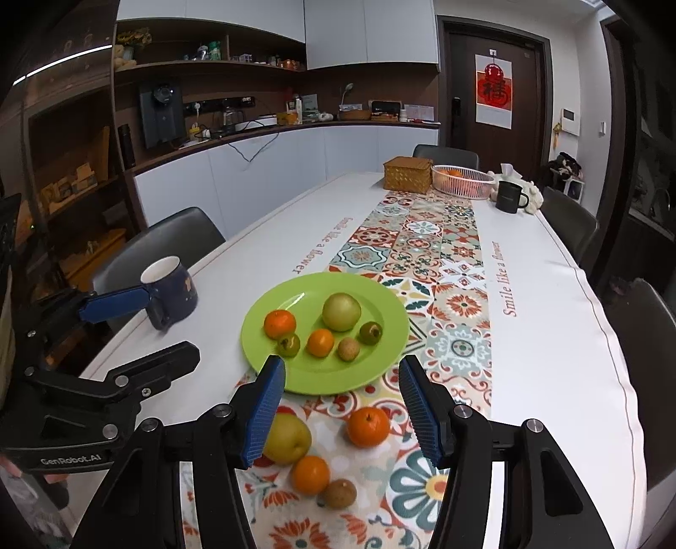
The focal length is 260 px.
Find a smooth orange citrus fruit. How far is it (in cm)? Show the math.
Pixel: (280, 323)
Edge pixels: (264, 329), (294, 316)
Size in the image = √((294 − 264)² + (329 − 316)²) = 33 px
Actual size ≈ 4.2 cm
Depth = focal length × actual size ÷ size in the image = 260 × 4.2 ÷ 33 = 33.1 cm
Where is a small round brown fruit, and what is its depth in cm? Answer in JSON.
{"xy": [339, 494], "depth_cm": 16.6}
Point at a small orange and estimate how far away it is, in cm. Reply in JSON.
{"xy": [311, 475], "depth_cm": 17.7}
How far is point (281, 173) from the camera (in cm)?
146.4
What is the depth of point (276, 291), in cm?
39.5
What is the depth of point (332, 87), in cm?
177.5
